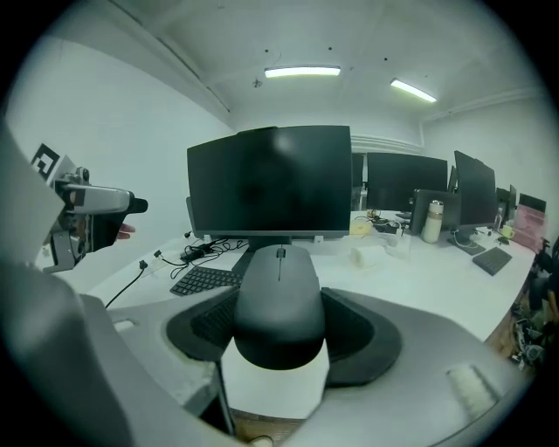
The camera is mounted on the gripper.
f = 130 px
Distance from camera: which is greater, the keyboard near (203, 280) or the spot at pixel (388, 233)? Answer in a sentence.
That would be the spot at pixel (388, 233).

Tell me how far into the scene the spot at pixel (237, 233) sits, measured from the camera. Answer in inches. Answer in a sentence.
The depth is 16.7 inches.

Is the distance from the camera to the spot at pixel (223, 240) smaller than the distance from the camera to the spot at pixel (271, 171)?
No.

Camera distance of the spot at pixel (196, 169) (inches)? Tell me briefly.
Somewhere near 15.3 inches.

What's the camera's distance to the spot at pixel (216, 213) (inches)? Tell me briefly.
16.5 inches or so.

Estimate the camera's range to the spot at pixel (255, 191). Answer in inches. Tell me briefly.
Roughly 14.9 inches.

Tell me how far it is between the spot at pixel (237, 233) and the keyboard near (203, 280). Answer in inches. Tell me briefly.
Roughly 7.2 inches.

